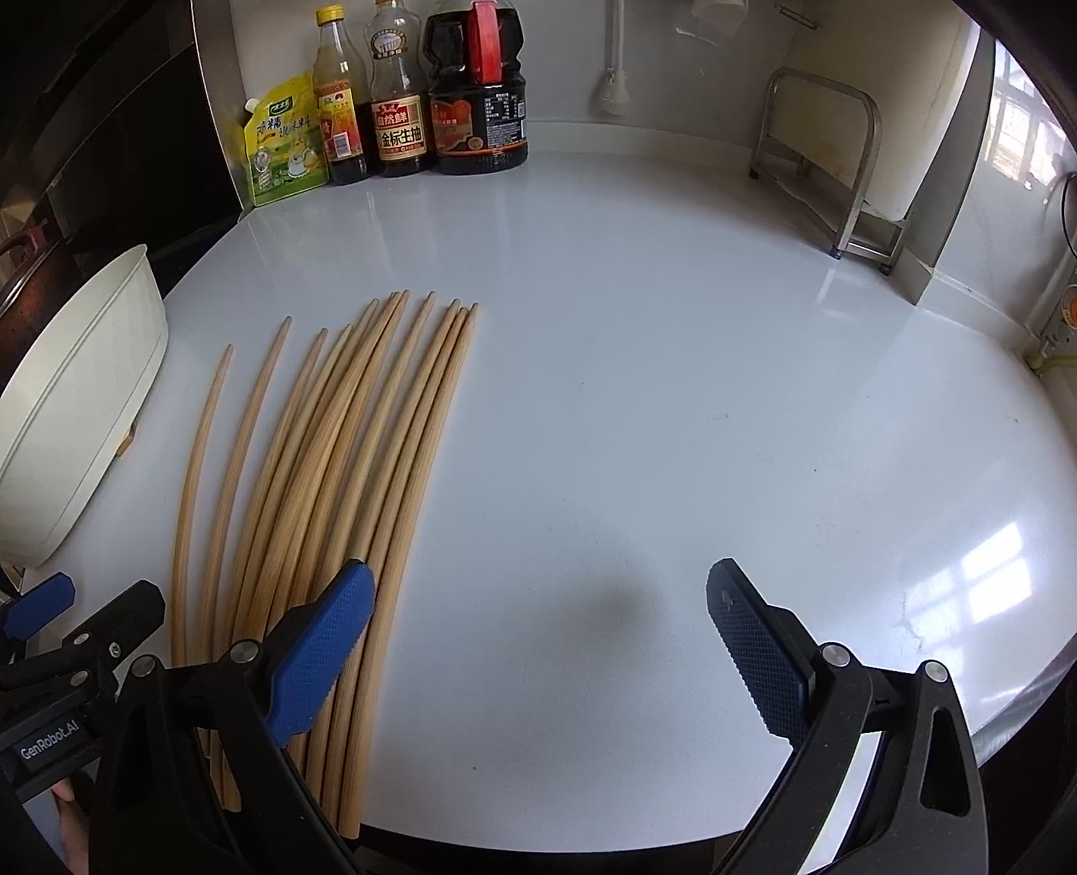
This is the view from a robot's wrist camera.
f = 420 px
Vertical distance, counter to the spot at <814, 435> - 0.0 in
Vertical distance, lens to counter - 5.2 in
